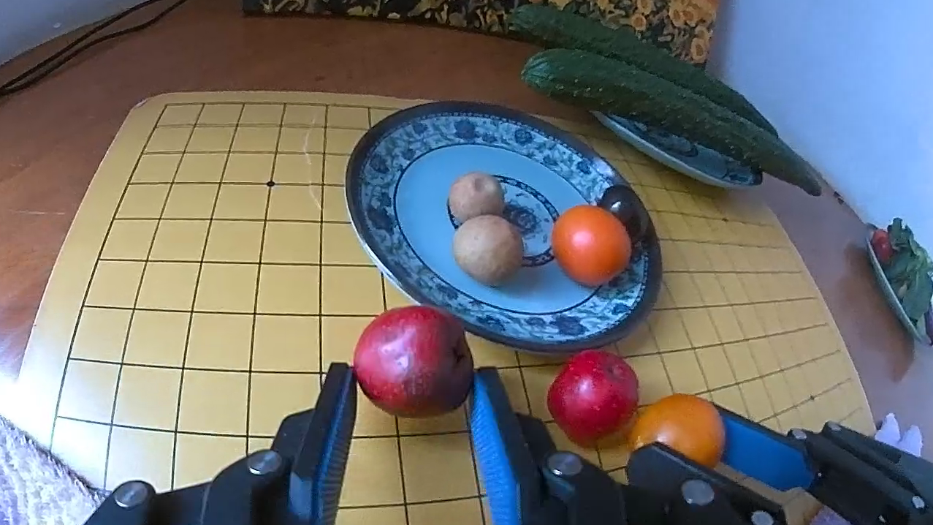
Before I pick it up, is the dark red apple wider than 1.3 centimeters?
Yes.
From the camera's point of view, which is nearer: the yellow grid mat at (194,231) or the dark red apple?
The dark red apple.
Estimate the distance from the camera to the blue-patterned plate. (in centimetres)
18.0 centimeters.
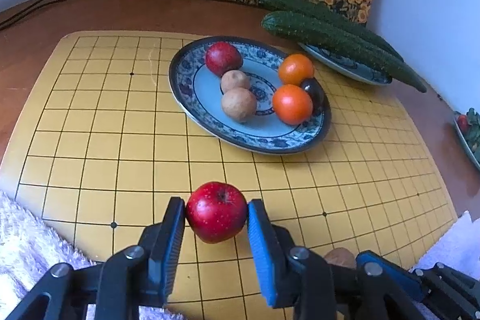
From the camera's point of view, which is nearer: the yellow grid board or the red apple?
The red apple.
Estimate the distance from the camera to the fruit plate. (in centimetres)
18.2 centimeters.
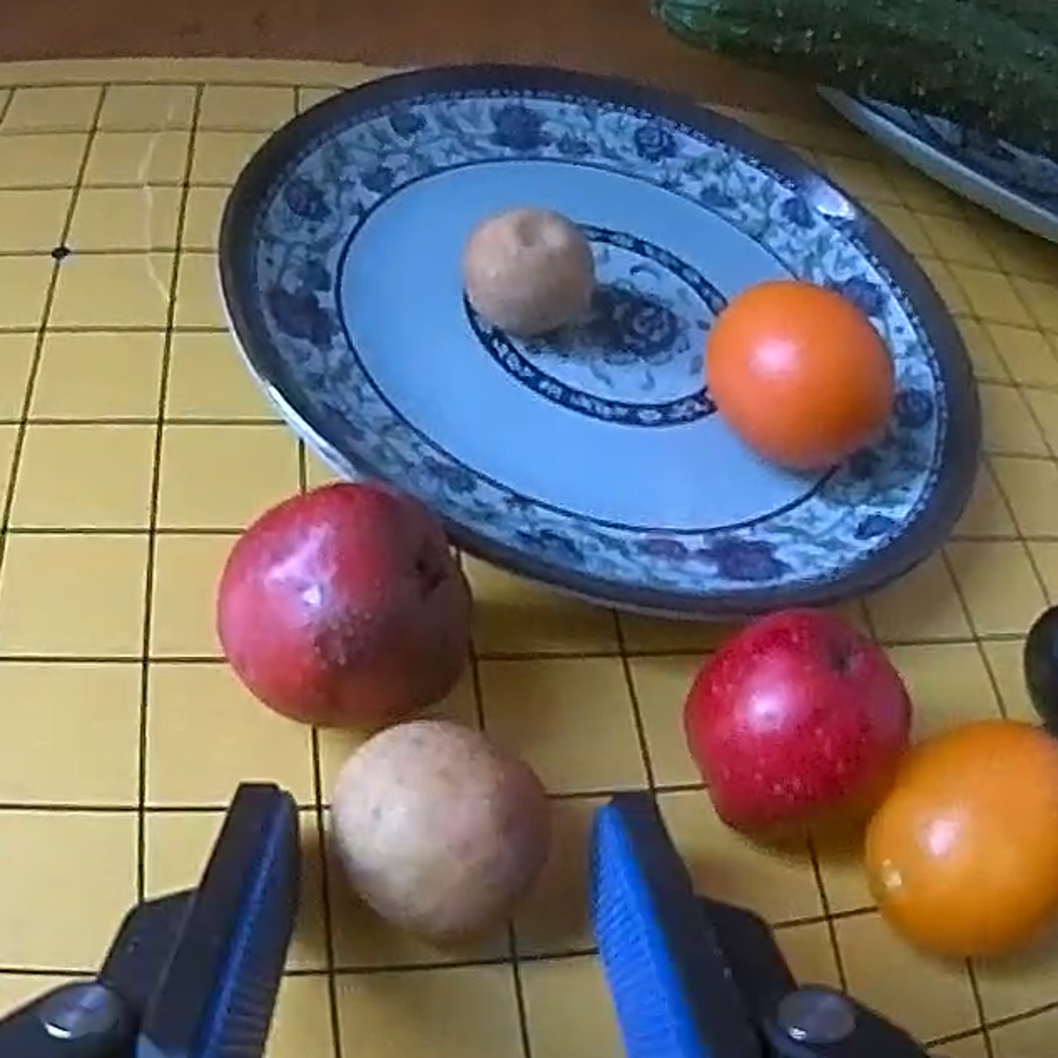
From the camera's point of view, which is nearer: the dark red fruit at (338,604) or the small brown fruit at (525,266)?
The dark red fruit.
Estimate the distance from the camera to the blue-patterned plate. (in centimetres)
16.4 centimeters.
